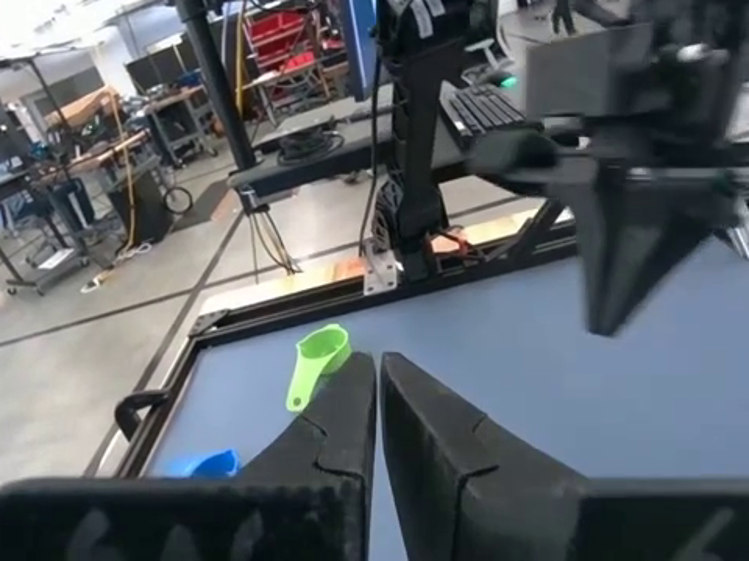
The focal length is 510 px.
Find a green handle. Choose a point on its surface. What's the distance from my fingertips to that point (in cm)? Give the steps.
Where the fingertips would meet: pixel (377, 373), depth: about 11.0 cm
Green handle: pixel (323, 348), depth: about 64.7 cm
Ahead = object depth - fingertip depth = 64.7 - 11.0 = 53.7 cm
Right of the fingertips: about -1.9 cm
Down from the fingertips: about 6.1 cm
Straight-line distance = sqrt(ahead^2 + right^2 + down^2) = sqrt(53.7^2 + (-1.9)^2 + 6.1^2) = 54.1 cm
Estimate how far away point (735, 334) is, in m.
0.478
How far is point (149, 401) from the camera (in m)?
0.676
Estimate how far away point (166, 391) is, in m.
0.691
